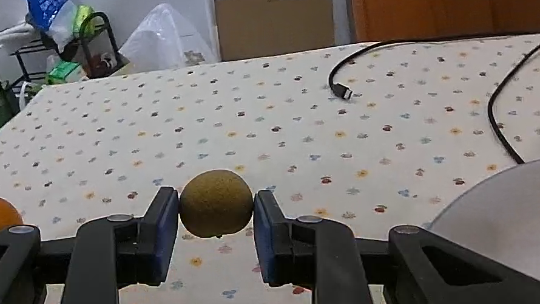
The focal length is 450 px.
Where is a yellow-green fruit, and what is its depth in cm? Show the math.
Position in the image: (217, 200)
Edges: (216, 170), (216, 236)
Span in pixels = 236 - 170 = 66 px
True span ≈ 2.1 cm
Depth = focal length * true span / span in pixels = 450 * 2.1 / 66 = 14.3 cm
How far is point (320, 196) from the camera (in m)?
0.281
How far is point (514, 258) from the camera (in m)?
0.181
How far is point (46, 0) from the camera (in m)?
1.794
